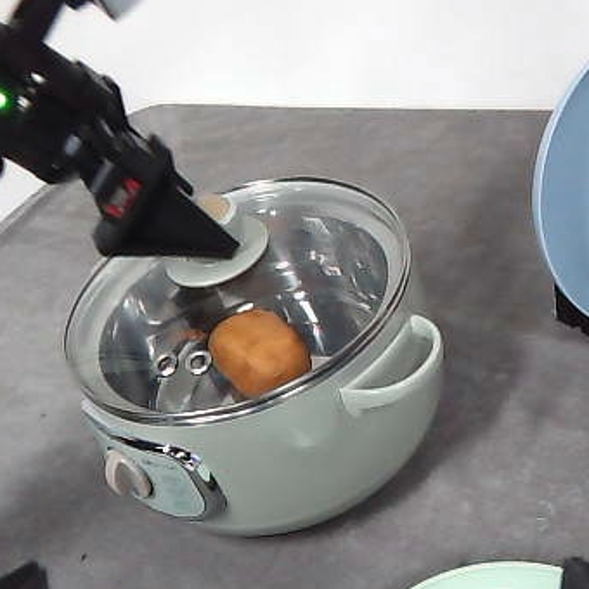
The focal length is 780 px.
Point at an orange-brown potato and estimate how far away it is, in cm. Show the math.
Pixel: (258, 349)
Edge pixels: (219, 369), (295, 331)
Span in pixels = sqrt((295 - 219)^2 + (369 - 331)^2) = 85 px
Physical span: about 6.1 cm
Distance from the camera = focal length * physical span / span in pixels = 780 * 6.1 / 85 = 56.0 cm
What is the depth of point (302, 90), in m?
0.976
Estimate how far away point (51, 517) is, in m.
0.619
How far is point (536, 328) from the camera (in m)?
0.609
